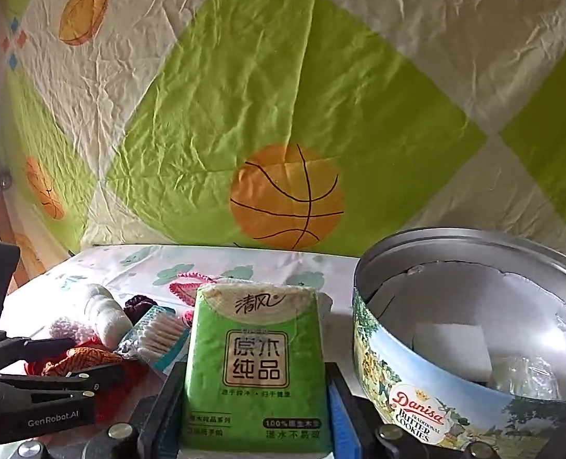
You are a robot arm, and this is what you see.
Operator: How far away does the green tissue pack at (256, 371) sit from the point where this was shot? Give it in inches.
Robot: 3.8
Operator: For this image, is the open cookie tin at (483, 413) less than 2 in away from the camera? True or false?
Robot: False.
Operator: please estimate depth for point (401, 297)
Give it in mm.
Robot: 308
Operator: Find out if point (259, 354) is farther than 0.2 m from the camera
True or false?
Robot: False.
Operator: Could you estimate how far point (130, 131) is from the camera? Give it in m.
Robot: 0.421
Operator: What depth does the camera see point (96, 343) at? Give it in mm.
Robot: 227
